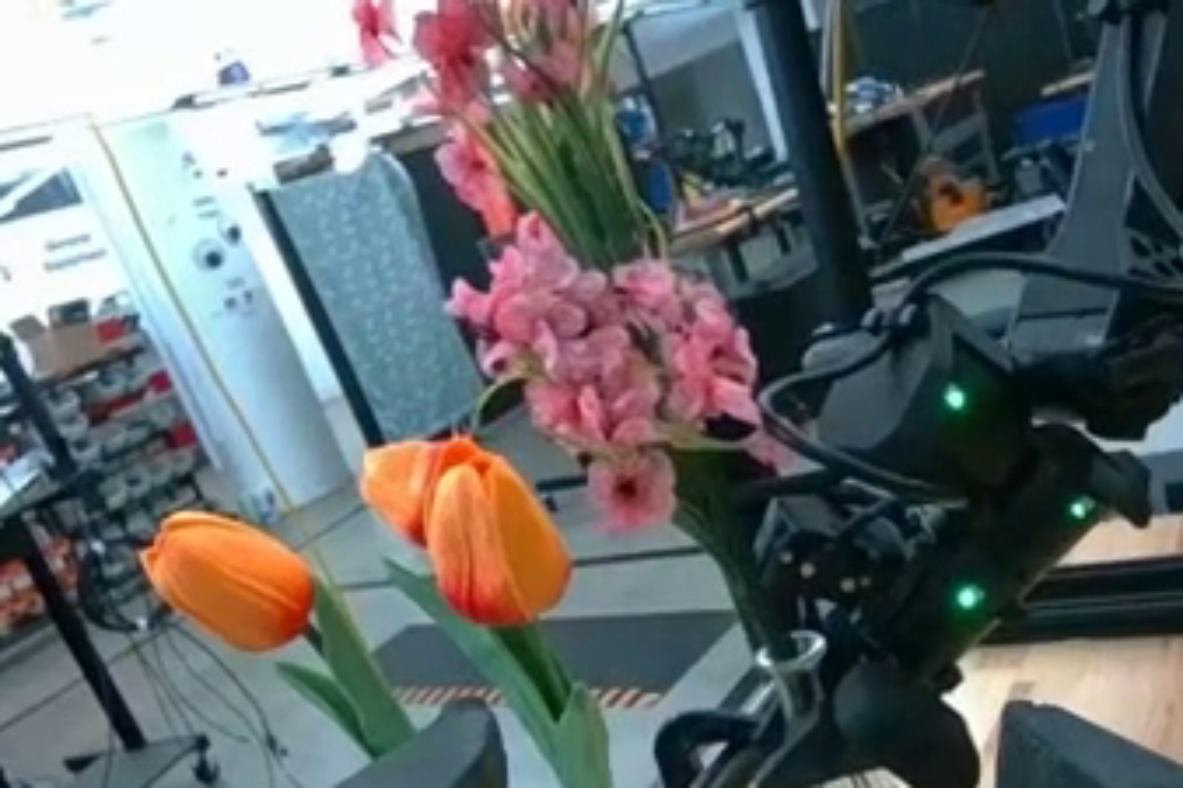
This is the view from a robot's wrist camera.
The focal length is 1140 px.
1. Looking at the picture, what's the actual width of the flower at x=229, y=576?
Probably around 29 millimetres.
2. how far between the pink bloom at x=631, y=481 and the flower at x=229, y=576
Just about 170 millimetres.
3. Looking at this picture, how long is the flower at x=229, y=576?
45 millimetres end to end.
